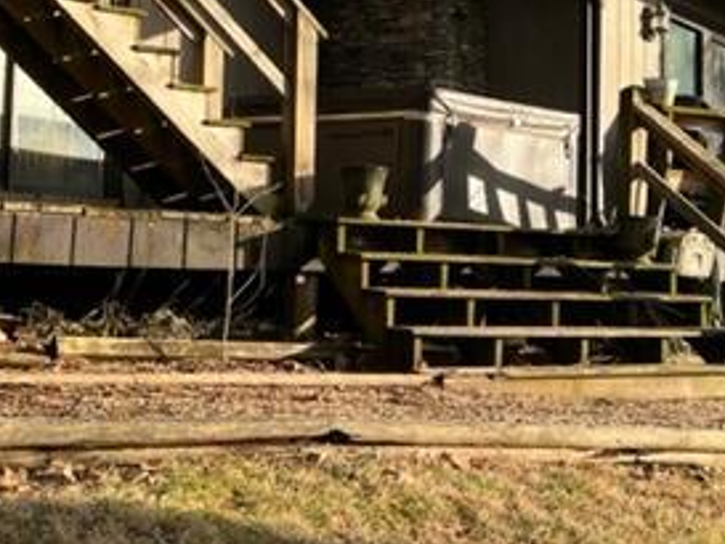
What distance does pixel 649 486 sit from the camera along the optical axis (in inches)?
232

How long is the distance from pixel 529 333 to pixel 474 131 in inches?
86.2

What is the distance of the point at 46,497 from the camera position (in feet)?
14.5

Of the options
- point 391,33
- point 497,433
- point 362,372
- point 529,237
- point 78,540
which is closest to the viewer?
point 78,540

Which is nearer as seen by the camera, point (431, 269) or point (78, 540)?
point (78, 540)

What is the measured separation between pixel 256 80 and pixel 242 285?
392 cm

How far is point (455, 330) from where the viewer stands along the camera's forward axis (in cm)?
773

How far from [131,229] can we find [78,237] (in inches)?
12.4

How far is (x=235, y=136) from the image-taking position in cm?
820

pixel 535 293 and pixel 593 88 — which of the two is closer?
pixel 535 293

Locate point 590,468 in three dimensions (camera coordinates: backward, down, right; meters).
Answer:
(-5.94, 0.80, 0.94)

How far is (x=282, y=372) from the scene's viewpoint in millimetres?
6906

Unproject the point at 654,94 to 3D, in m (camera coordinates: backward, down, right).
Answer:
(-10.66, -1.34, 2.21)

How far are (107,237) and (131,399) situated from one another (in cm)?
164

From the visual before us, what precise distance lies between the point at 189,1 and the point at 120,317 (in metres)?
1.87

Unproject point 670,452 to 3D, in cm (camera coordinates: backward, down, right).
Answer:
(-631, 78, 135)

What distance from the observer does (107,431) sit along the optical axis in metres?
4.86

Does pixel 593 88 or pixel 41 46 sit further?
pixel 593 88

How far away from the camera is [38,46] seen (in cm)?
811

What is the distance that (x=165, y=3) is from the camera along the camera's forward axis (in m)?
8.16

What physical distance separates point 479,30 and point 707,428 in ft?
21.4

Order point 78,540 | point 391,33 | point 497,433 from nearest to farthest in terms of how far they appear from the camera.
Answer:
point 78,540
point 497,433
point 391,33

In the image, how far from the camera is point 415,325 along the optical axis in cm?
811
